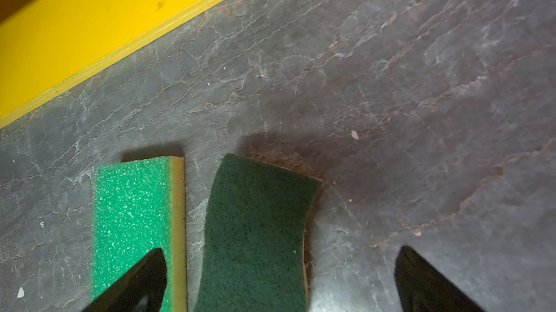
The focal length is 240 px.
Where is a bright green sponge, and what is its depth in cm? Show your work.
Position in the image: (134, 215)
Endpoints: (90, 251), (186, 249)
Apparent size = √((186 - 90)² + (251 - 249)²) = 96 px
Actual size ≈ 7.4 cm
Depth = focal length · actual size / apparent size = 240 · 7.4 / 96 = 18.5 cm
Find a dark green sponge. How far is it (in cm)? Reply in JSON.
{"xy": [254, 252], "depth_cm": 13.9}
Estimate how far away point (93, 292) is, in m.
0.172
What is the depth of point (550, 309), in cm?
11.9
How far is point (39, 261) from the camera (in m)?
0.218
